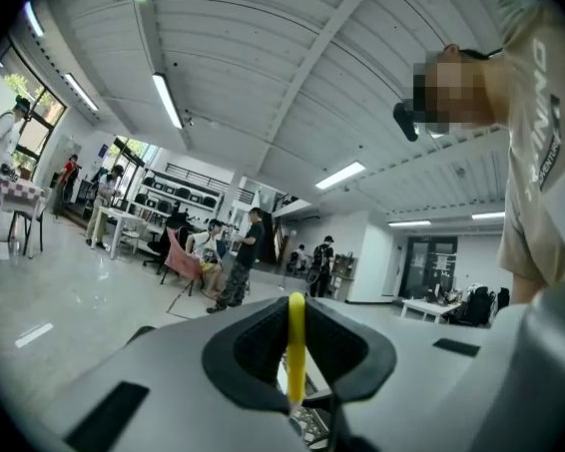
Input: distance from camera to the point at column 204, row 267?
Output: 7.1 ft.
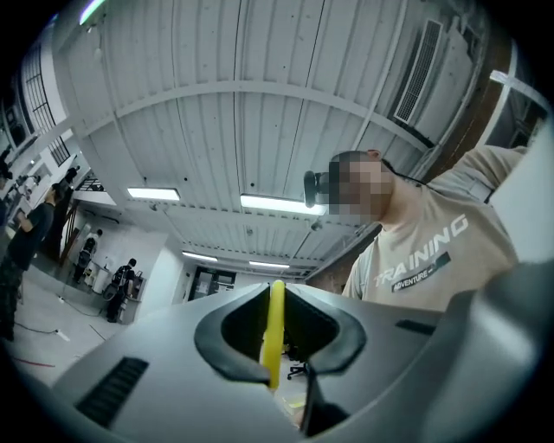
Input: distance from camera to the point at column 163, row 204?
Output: 7.8 ft.
